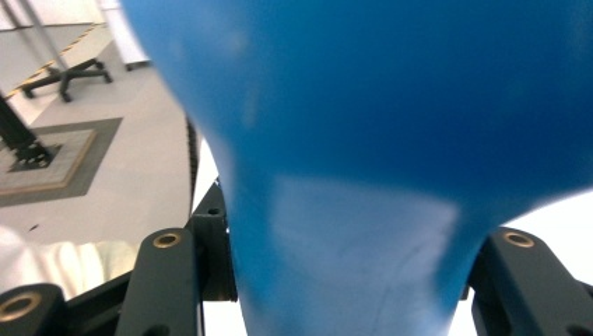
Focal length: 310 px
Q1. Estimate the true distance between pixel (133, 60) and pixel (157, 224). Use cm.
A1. 164.3 centimeters

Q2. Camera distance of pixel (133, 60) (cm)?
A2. 222.3 centimeters

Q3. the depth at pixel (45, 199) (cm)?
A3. 122.0 centimeters

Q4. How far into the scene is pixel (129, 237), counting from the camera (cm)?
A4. 106.9 centimeters

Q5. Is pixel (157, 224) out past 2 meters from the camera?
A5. nope

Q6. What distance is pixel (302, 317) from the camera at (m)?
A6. 0.075 meters

